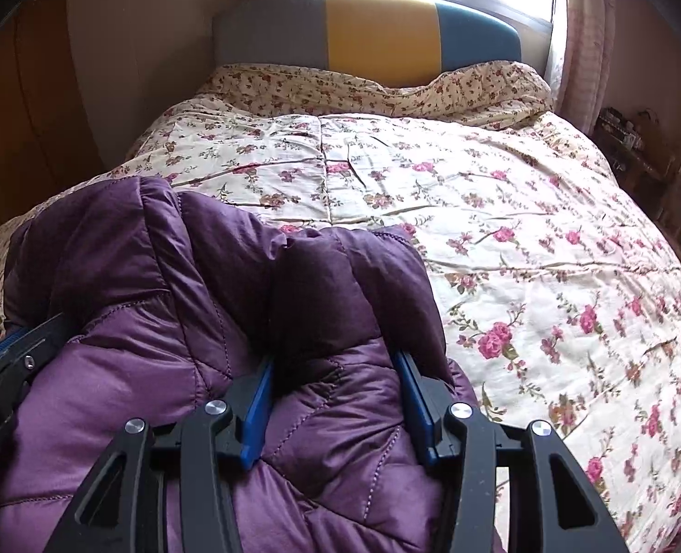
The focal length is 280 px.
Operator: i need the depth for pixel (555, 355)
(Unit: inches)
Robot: 5.6
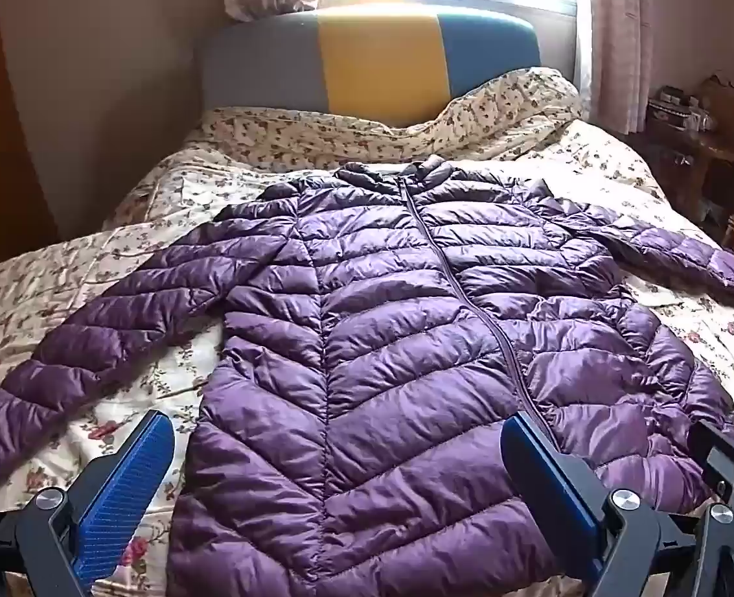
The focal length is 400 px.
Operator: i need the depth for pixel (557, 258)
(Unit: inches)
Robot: 16.8
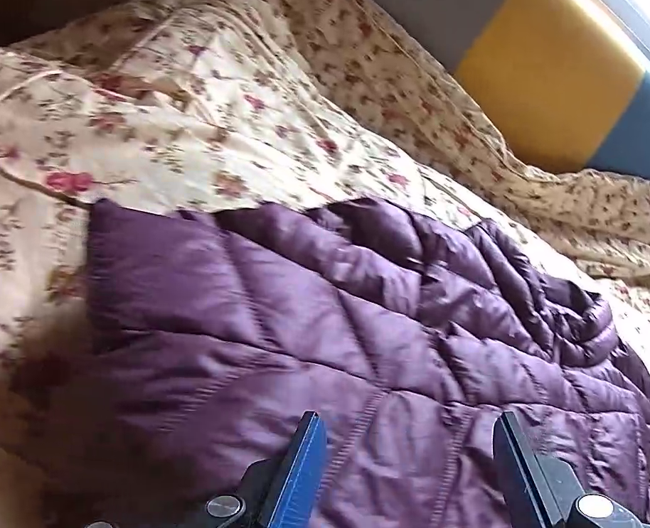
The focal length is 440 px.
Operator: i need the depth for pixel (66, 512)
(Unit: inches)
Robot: 5.0
